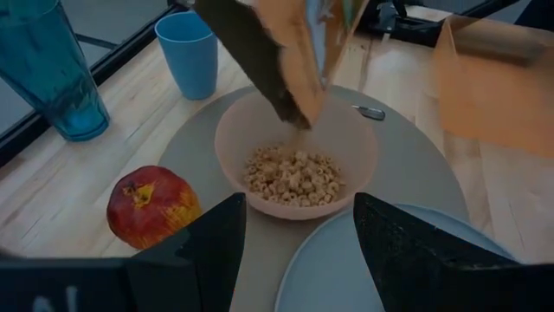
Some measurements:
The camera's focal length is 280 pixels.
1. For an observer way out past the light-blue cup and the apple, facing the camera, which would be the background object, the light-blue cup or the apple?
1: the light-blue cup
2: the apple
2
2. Pushing it away from the image centre, which direction does the light-blue cup go: right or left?
1: left
2: right
1
